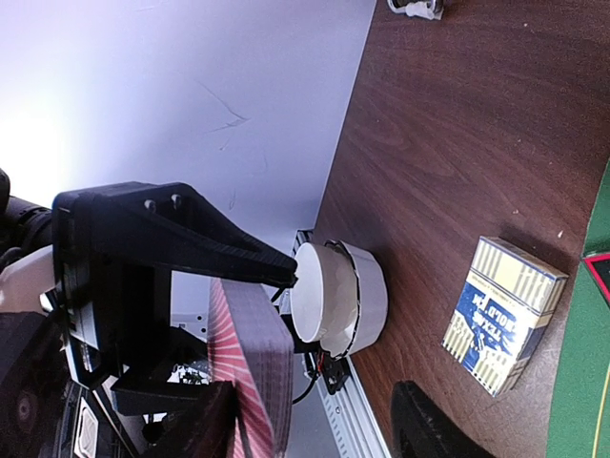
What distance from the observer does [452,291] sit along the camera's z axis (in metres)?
0.25

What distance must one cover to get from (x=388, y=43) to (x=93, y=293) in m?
0.40

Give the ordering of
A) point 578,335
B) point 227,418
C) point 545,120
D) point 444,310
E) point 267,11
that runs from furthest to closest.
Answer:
point 267,11 → point 444,310 → point 545,120 → point 578,335 → point 227,418

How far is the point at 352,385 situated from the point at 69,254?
15.05 inches

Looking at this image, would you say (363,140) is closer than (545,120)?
No

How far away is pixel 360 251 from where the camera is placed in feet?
1.17

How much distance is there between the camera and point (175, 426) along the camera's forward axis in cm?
6.5

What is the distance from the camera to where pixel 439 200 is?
0.27 m

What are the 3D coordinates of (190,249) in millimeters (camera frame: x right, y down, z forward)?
(-43, 8, 111)

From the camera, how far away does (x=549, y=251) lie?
0.16 meters

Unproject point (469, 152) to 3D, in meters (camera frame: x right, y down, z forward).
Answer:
(0.129, -0.060, 0.236)

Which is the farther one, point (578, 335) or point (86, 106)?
point (86, 106)

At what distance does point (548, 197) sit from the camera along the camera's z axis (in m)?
0.17

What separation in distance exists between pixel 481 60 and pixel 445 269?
0.18 metres

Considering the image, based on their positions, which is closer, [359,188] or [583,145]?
[583,145]

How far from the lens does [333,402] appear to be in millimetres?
436

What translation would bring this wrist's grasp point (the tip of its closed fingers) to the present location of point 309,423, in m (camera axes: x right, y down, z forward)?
(-0.002, 0.305, 0.427)

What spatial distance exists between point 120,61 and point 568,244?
564mm

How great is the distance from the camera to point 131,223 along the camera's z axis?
0.347ft

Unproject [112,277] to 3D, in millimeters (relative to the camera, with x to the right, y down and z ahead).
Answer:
(-84, 21, 120)

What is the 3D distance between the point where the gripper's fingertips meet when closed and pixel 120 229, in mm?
90

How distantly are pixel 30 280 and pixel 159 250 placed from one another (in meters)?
0.06

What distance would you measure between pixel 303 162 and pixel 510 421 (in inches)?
18.97

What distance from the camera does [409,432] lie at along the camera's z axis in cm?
7.2

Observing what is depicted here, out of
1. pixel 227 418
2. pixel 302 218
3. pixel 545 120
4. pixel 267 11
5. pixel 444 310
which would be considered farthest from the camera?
pixel 302 218

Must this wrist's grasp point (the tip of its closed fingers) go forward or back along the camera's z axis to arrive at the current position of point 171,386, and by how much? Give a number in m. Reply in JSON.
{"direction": "forward", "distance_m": 0.039}

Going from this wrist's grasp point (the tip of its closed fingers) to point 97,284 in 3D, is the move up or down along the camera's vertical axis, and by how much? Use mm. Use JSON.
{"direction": "up", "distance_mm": 31}
